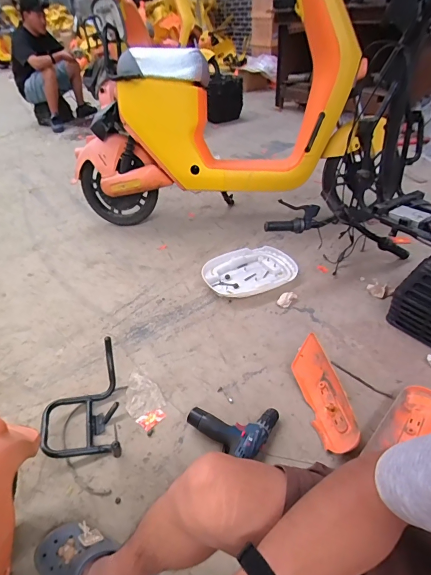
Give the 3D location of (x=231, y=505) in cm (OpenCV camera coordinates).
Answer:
(1.8, 24.4, 36.1)

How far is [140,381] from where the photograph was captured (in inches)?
38.65

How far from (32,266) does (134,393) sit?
940 mm

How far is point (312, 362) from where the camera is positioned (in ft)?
3.179

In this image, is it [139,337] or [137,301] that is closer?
[139,337]

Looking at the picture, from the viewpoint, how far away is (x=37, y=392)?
985 mm

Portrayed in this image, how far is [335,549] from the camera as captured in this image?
0.991ft

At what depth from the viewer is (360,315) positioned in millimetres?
1181

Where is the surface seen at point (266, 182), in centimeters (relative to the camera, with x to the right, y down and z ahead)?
(22.9, -46.1, 161.0)

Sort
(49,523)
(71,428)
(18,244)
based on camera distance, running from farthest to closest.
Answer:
(18,244)
(71,428)
(49,523)

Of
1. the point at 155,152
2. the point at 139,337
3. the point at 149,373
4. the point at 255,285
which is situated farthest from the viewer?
the point at 155,152

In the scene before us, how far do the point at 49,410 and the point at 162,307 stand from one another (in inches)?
20.81

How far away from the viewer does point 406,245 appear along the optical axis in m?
1.532

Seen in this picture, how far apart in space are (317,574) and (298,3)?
5.696ft

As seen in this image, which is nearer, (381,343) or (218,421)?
(218,421)

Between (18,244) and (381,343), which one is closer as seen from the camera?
(381,343)

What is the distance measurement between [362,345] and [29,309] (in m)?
1.206

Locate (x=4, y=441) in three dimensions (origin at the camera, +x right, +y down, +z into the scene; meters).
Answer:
(-0.351, 0.258, 0.540)

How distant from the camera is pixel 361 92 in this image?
1.505 m

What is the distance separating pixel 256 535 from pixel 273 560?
0.183ft

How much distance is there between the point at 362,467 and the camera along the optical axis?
343 mm

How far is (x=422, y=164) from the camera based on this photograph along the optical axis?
7.221 feet

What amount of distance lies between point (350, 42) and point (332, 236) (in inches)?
27.95
